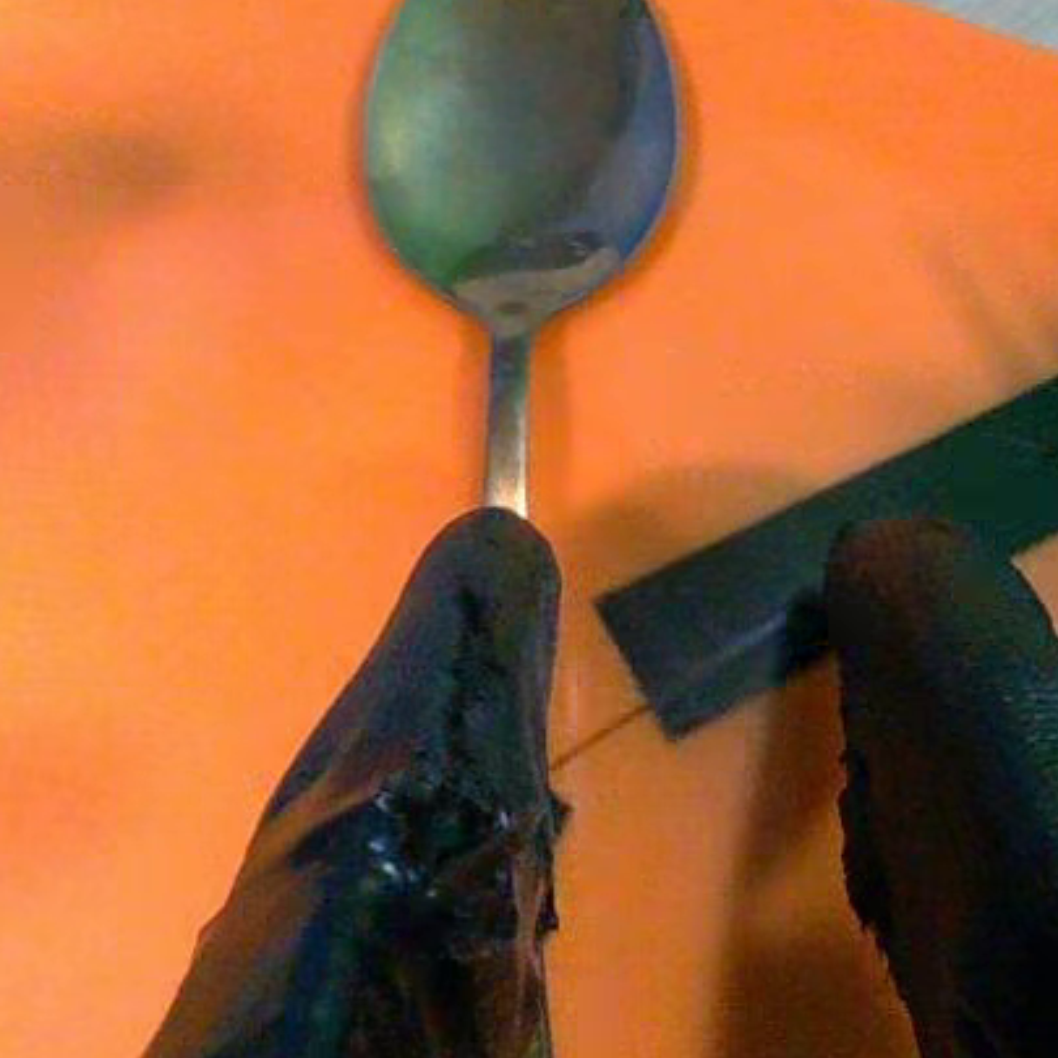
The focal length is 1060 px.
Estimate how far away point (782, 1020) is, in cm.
8.9
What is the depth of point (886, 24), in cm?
13.5
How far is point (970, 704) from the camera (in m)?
0.069
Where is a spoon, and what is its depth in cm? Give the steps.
Position in the image: (523, 100)
Endpoints: (366, 134), (633, 252)
Span in pixels = √((633 - 366)² + (252 - 134)²) = 292 px
True span ≈ 3.7 cm
Distance = focal length × true span / span in pixels = 1060 × 3.7 / 292 = 13.4 cm
